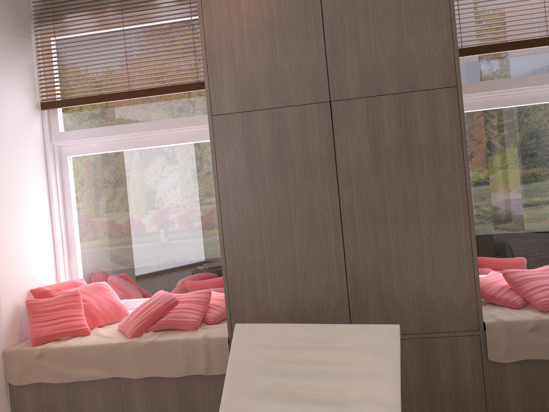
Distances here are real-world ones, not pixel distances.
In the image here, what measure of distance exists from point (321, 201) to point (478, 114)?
1.39m

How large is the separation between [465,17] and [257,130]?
1.60 m

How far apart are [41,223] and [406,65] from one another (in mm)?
2665

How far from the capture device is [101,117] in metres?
3.52

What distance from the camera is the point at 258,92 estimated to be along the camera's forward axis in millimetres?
2693

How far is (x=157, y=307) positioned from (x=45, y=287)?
879mm

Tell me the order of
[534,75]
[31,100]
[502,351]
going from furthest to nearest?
[31,100] > [534,75] > [502,351]

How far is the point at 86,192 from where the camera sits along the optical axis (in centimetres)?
360

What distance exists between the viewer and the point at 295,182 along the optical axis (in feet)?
8.77

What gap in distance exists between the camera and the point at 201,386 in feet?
9.07

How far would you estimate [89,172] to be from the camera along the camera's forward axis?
360 cm

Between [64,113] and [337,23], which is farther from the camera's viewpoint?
[64,113]

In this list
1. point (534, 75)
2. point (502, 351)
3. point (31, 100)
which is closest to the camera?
point (502, 351)

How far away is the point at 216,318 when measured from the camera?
3016mm

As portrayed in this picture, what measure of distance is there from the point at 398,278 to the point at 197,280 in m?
1.54

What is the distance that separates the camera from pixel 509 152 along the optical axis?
321 centimetres

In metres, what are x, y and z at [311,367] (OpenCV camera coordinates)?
(0.15, 0.64, 1.89)

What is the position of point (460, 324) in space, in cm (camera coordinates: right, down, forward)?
(100, 64, 257)

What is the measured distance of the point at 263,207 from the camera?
270cm

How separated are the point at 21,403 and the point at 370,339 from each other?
2.32 m

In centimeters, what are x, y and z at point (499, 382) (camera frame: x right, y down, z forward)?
(121, 95, 255)

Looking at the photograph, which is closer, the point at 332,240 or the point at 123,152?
the point at 332,240

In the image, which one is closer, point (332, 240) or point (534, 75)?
point (332, 240)
